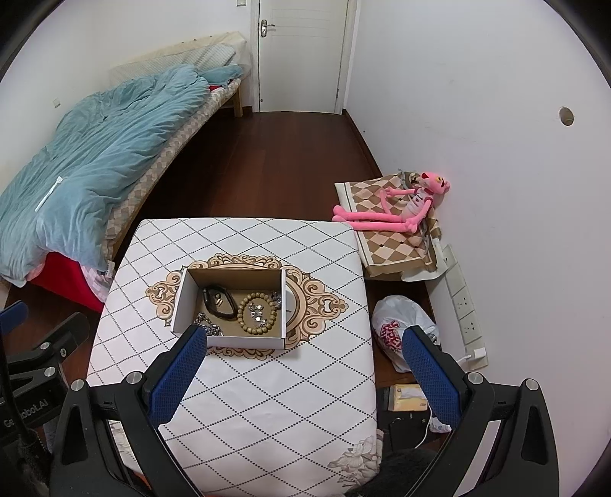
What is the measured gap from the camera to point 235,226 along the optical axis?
0.542 metres

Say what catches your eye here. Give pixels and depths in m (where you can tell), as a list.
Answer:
- white patterned table [267, 401]: 0.331 m
- pink plush toy [397, 210]: 0.935 m
- white plastic bag [397, 329]: 0.692 m
- shallow cardboard box [180, 302]: 0.353 m
- wooden bead bracelet [258, 314]
- silver chain [209, 326]

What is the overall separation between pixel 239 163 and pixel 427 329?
1492 millimetres

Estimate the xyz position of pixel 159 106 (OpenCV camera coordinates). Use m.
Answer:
(-0.732, -0.784, 0.840)

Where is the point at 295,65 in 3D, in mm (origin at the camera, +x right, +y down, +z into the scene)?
(-79, -1880, 1704)

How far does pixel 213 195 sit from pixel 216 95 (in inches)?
29.30

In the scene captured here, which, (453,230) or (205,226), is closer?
(205,226)

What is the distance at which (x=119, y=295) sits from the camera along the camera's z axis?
41.0cm

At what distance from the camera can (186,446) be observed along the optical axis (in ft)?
0.863

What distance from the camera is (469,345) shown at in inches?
23.01

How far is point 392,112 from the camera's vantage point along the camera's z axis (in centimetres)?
109.8

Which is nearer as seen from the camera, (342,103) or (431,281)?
(431,281)

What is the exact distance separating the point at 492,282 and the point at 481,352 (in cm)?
20.5

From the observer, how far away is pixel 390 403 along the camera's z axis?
2.145ft

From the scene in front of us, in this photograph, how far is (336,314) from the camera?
1.410ft

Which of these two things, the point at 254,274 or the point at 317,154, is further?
the point at 317,154

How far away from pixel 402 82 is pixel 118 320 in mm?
1496

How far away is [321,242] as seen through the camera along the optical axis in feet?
1.731
